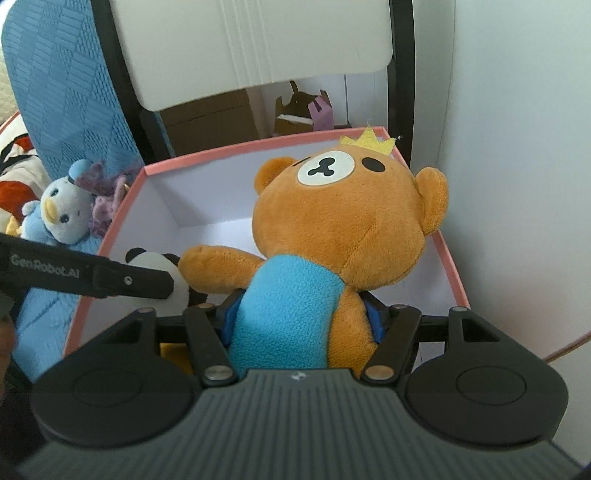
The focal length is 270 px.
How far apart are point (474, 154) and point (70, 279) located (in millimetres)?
404

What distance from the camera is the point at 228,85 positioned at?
0.26 m

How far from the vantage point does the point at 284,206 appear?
0.13 metres

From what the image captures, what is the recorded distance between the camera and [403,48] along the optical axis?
0.742 ft

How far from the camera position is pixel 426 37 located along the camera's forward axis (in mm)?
311

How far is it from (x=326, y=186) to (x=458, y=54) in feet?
1.05

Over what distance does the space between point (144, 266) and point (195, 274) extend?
5.4cm

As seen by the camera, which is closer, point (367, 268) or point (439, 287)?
point (367, 268)

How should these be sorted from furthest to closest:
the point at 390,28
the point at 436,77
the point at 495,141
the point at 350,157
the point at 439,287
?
the point at 436,77, the point at 495,141, the point at 390,28, the point at 439,287, the point at 350,157

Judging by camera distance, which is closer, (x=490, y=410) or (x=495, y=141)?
(x=490, y=410)

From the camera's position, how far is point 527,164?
0.19m

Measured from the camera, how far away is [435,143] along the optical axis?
0.40m

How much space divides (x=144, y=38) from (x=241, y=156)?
0.624 feet

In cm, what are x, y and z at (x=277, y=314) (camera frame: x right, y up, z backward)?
(-0.7, -3.1, -9.4)

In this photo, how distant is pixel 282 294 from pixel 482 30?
1.114 feet

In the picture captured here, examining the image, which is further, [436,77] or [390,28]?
[436,77]

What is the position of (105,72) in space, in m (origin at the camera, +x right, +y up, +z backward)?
(-0.272, 0.218, -0.262)

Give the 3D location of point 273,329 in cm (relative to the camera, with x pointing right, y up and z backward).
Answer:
(-0.9, -3.6, -9.1)

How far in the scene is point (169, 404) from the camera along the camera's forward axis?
4.2 centimetres

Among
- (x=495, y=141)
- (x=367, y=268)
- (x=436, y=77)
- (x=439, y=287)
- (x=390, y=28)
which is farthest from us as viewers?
(x=436, y=77)

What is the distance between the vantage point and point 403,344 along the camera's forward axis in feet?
0.22

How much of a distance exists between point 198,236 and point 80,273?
29.3cm

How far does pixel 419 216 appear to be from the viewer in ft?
0.39
